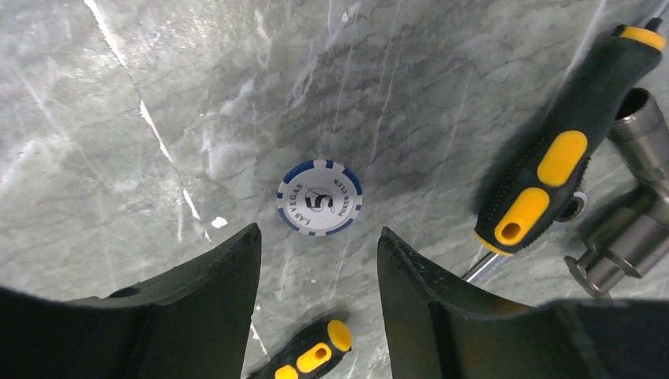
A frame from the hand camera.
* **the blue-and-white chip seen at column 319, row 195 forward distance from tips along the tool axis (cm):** 2
